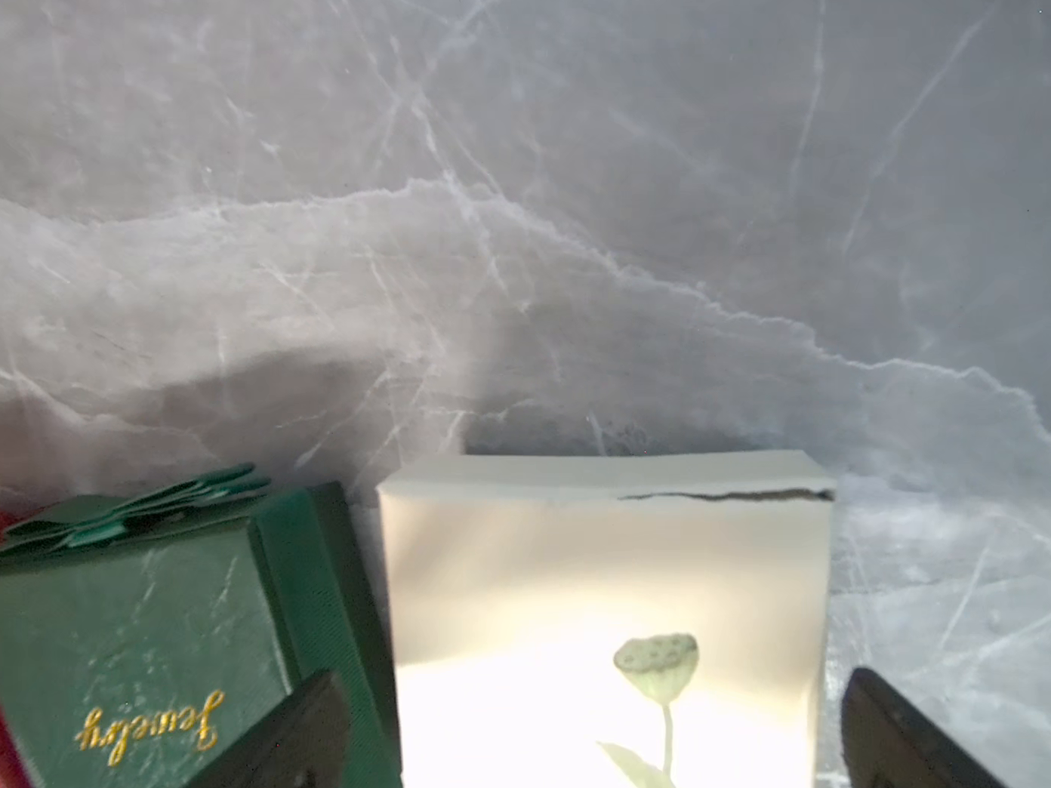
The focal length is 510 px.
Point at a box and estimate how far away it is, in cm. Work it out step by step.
Location: (610, 593)
Edges: (396, 661), (821, 661)
Size in pixels = 821 - 396 = 425 px
Actual size ≈ 8.5 cm
Distance from the camera = focal length · actual size / size in pixels = 510 · 8.5 / 425 = 10.2 cm
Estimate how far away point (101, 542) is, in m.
0.116
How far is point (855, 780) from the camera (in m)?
0.091
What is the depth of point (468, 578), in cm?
10.0
